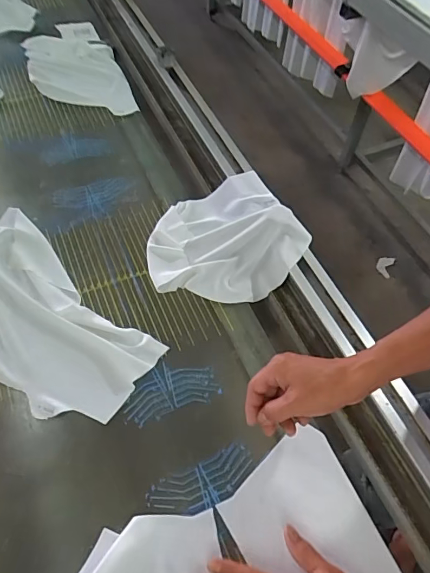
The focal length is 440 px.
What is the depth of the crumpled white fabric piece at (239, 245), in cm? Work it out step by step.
Edges: (148, 239), (312, 239)
Actual span ≈ 25.3 cm
Span in the image = 312 - 148 = 164 px
Depth = focal length × actual span / span in the image = 440 × 25.3 / 164 = 67.9 cm
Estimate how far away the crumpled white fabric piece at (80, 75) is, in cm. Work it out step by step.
Edges: (73, 23), (114, 115)
Actual span ≈ 22.0 cm
Span in the image = √((114 - 73)² + (115 - 23)²) = 101 px
Depth = focal length × actual span / span in the image = 440 × 22.0 / 101 = 95.8 cm
